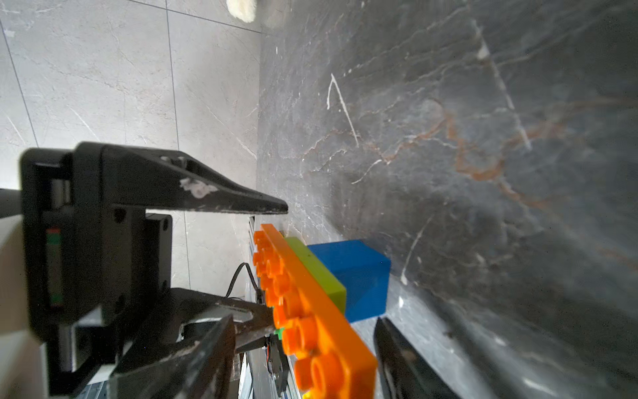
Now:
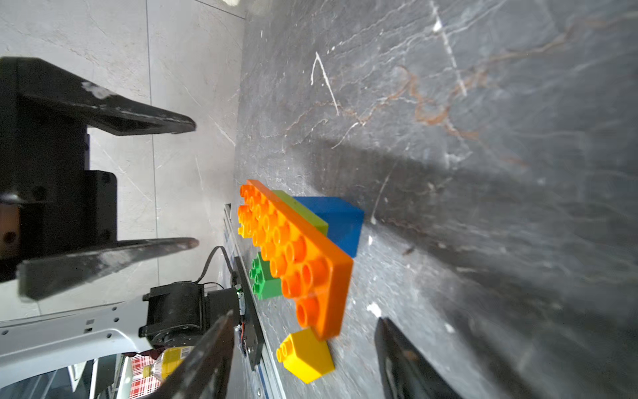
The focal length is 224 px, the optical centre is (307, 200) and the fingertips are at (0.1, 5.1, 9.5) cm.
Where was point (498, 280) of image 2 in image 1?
out of view
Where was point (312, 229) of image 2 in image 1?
[326, 301]
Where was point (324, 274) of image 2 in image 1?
[339, 380]
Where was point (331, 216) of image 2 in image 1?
[350, 272]
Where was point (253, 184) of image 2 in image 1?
[266, 231]
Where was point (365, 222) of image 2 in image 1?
[393, 278]
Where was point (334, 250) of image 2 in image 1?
[350, 343]
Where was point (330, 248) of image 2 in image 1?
[346, 340]
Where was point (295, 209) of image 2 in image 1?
[308, 268]
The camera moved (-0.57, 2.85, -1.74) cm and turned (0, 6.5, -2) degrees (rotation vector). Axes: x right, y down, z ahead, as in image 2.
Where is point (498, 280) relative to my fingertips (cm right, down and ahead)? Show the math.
Match in image 1: out of view, so can't triangulate
Depth by eye ~ 8.4 cm
Right of the camera ~ 7.2 cm
Down from the camera ~ 2.8 cm
Offset = (right, down, depth) - fingertips = (7.2, 2.8, 8.4) - (0.1, 5.1, 9.5) = (7.1, -2.3, -1.1) cm
Between the fingers? no
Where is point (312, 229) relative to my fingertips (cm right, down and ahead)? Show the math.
Match in image 1: (326, 301)
Lens distortion: small
With the camera's turn undone = (326, 301) rotated by (0, -6.5, 2) degrees = (297, 301)
Parallax in y = 301 - 229 = 72 px
Pixels from centre = 301 - 200 = 101 px
Depth = (focal length * move down - pixels from centre * move ahead) / parallax = (224 * 2.85 - 101 * (-1.74)) / 72 = (638.4 - (-175.74)) / 72 = 814.14 / 72 = 11.3 cm
Right of the camera = (x - centre x) * depth / focal length = (312 - 307) * 11.3 / 224 = 0.3 cm
Down from the camera = (y - centre y) * depth / focal length = (229 - 200) * 11.3 / 224 = 1.5 cm
Offset = (right, down, depth) - fingertips = (0.3, 1.5, 11.3) - (0.1, 5.1, 9.5) = (0.2, -3.6, 1.8) cm
Between the fingers? no
